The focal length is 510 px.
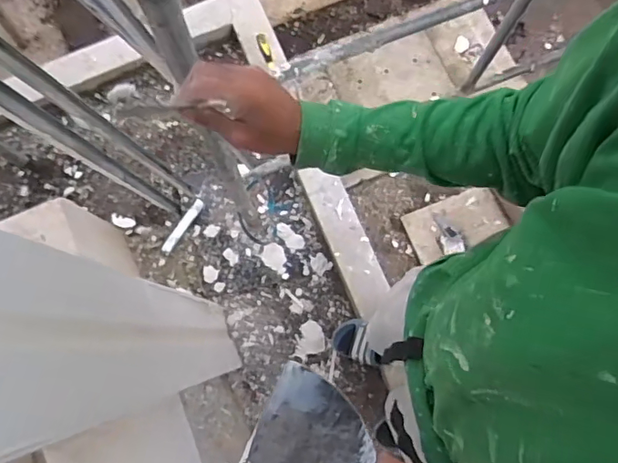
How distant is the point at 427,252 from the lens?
6.761ft

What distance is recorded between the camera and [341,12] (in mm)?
2295

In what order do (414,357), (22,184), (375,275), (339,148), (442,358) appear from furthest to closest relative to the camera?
(22,184) → (375,275) → (414,357) → (339,148) → (442,358)

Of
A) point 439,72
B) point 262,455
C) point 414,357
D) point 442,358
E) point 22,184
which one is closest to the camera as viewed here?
point 262,455

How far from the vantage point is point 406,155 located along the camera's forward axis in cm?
50.5

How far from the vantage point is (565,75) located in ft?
1.248

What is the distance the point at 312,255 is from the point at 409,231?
0.612 metres

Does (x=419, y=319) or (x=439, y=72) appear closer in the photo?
(x=419, y=319)

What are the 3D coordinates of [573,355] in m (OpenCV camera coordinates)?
(0.147, 0.069, 0.290)

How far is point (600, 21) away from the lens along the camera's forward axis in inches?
13.50

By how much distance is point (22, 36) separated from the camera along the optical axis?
2309mm

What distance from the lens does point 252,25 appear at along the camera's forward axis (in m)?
1.683

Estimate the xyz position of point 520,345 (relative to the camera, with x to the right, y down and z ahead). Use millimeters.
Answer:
(134, 72, 328)

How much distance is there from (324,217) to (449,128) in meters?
1.045

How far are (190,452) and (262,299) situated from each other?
486mm

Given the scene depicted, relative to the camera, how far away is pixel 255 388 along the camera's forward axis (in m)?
1.585

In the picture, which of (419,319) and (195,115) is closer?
(195,115)

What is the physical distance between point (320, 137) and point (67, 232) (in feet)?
3.010

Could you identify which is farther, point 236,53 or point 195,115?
point 236,53

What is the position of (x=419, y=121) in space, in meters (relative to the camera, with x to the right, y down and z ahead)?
(0.108, -0.108, 0.499)

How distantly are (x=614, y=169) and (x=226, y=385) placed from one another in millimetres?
1334

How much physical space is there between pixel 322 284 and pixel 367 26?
1300 millimetres

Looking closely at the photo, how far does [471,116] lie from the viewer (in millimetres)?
490
